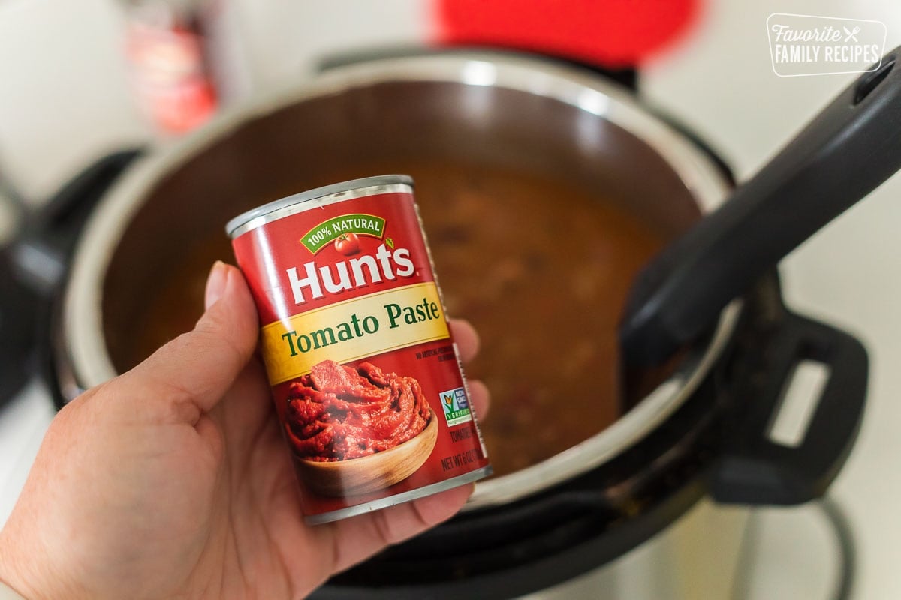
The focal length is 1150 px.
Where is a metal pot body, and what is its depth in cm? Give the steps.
Position in the image: (395, 130)
Edge pixels: (86, 226), (719, 172)
Apparent size = √((719 - 86)² + (226 - 172)²) = 635 px
Physical size ≈ 26.0 cm
Depth = focal length × physical size / apparent size = 1150 × 26.0 / 635 = 47.1 cm
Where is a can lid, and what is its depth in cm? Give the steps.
Position in the image: (310, 195)
Edge pixels: (225, 224), (409, 175)
Apparent size = √((409 - 225)² + (224 - 175)²) = 190 px
Physical size ≈ 5.1 cm
Depth = focal length × physical size / apparent size = 1150 × 5.1 / 190 = 30.9 cm
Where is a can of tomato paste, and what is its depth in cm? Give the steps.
Position in the image: (359, 348)
Edge pixels: (315, 192), (399, 502)
Apparent size = √((399 - 315)² + (502 - 192)²) = 321 px
Physical size ≈ 8.6 cm
Depth = focal length × physical size / apparent size = 1150 × 8.6 / 321 = 30.8 cm
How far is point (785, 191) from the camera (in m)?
0.32
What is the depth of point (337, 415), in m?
0.30
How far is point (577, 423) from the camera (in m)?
0.42
